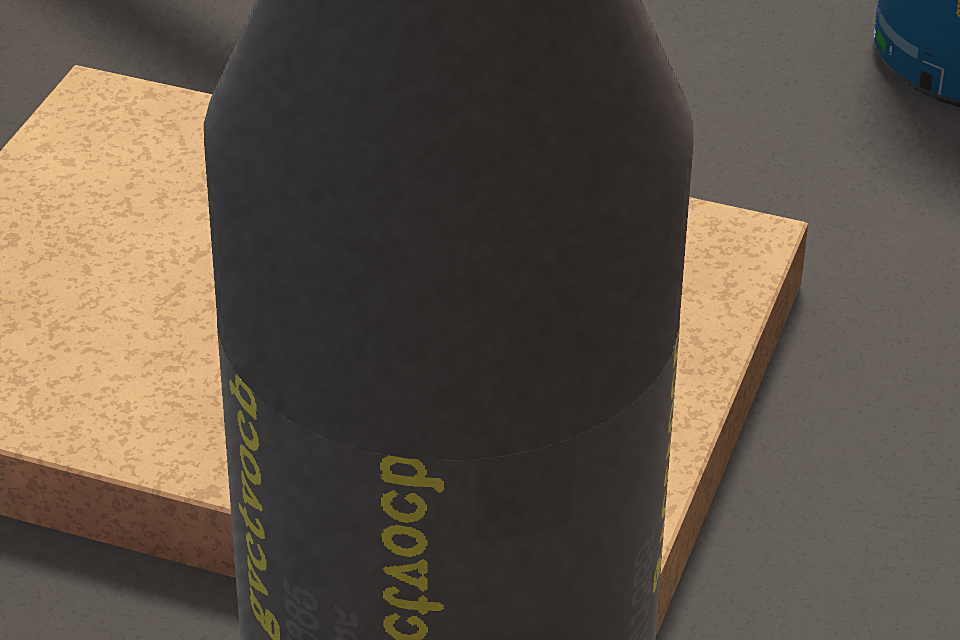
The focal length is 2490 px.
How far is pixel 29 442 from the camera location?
573 millimetres

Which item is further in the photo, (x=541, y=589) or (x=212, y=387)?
(x=212, y=387)

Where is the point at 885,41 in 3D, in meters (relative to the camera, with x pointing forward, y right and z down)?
(0.725, 0.118, -0.081)

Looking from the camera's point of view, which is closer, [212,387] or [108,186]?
[212,387]

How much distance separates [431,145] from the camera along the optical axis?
0.352 m

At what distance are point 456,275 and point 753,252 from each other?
282mm

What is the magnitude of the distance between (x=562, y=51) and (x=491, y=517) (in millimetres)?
78

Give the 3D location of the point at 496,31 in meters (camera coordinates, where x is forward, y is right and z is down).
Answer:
(0.349, 0.002, -0.040)

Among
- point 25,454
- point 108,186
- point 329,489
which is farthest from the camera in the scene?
point 108,186

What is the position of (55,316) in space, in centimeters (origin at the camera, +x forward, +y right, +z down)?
(60.8, -10.4, -0.1)

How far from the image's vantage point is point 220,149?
0.375 m

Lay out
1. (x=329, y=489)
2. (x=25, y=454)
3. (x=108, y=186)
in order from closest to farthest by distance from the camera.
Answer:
(x=329, y=489)
(x=25, y=454)
(x=108, y=186)

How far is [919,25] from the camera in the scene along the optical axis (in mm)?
707

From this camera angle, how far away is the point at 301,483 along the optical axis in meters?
0.394

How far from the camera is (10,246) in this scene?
62.9cm

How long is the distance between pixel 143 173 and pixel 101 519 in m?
0.117

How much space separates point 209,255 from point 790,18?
21.9 cm

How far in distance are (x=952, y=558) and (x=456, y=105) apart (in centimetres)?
26.7

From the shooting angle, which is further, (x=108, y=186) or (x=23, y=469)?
(x=108, y=186)

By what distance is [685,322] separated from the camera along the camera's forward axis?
0.608 meters

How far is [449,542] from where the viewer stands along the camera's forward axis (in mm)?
391

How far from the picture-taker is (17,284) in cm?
61.7

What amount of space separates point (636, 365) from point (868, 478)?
22.4 centimetres
